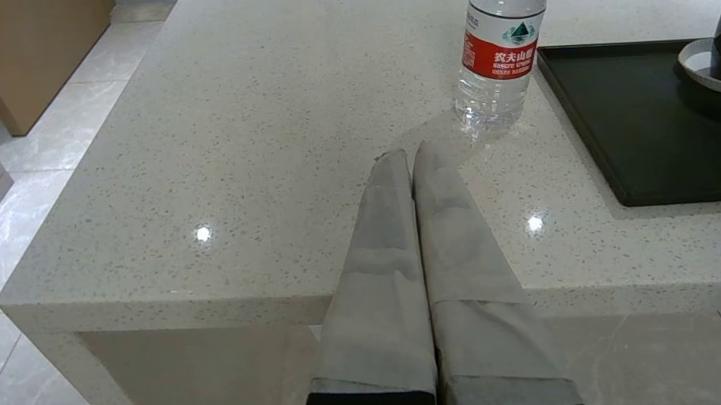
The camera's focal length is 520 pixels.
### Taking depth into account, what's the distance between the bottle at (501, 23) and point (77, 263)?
Approx. 38.3cm.

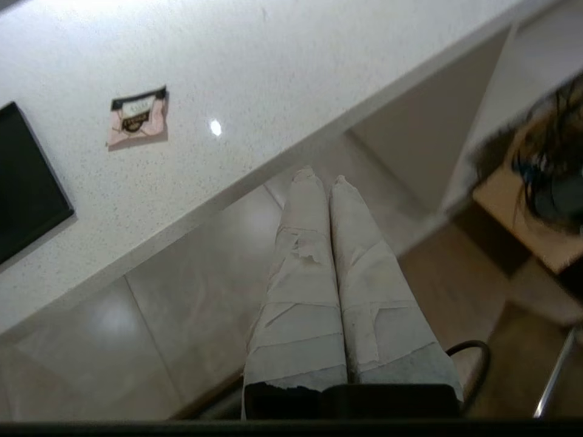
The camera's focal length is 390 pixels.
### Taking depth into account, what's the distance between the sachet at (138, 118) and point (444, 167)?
Approx. 80.0cm.

